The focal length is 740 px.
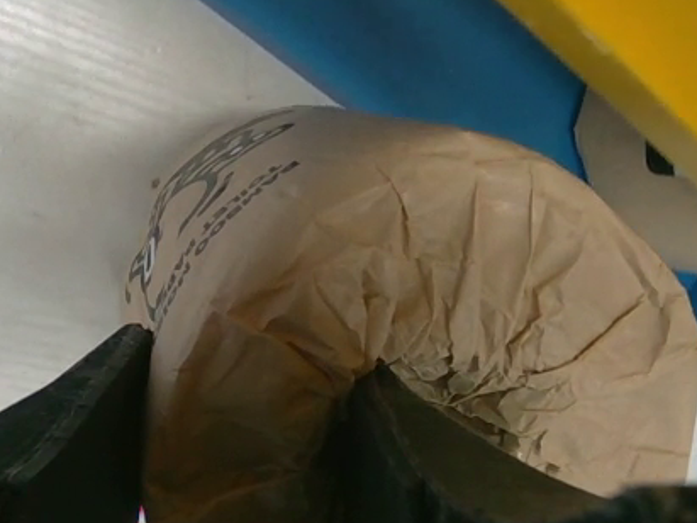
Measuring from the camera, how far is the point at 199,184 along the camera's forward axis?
14.9 cm

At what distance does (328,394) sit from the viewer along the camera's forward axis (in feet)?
0.367

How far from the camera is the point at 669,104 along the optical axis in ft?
0.420

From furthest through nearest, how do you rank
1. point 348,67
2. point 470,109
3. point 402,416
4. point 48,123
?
point 470,109 > point 348,67 > point 48,123 > point 402,416

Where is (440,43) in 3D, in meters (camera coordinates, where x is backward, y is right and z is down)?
(-0.255, 0.030, -0.074)

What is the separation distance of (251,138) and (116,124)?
88mm

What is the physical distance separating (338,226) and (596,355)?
5.2 centimetres

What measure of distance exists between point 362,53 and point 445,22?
32 mm

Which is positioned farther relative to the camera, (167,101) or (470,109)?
(470,109)

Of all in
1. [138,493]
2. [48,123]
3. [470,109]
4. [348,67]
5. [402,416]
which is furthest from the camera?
[470,109]

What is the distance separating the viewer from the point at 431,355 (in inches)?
4.71

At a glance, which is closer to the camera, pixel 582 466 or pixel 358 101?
pixel 582 466

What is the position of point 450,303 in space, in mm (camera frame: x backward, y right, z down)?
(-119, 16, 7)

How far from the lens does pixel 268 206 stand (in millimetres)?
117

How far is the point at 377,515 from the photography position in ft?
0.282

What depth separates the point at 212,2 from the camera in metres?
0.227

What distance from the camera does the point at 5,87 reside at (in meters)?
0.210

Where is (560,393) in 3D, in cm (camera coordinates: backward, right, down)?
(-13.0, 3.6, 2.3)

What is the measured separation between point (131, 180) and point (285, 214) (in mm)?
134

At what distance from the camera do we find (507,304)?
4.83 inches

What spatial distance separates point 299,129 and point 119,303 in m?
0.119

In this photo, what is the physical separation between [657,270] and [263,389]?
0.073 meters

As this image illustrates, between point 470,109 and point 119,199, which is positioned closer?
point 119,199
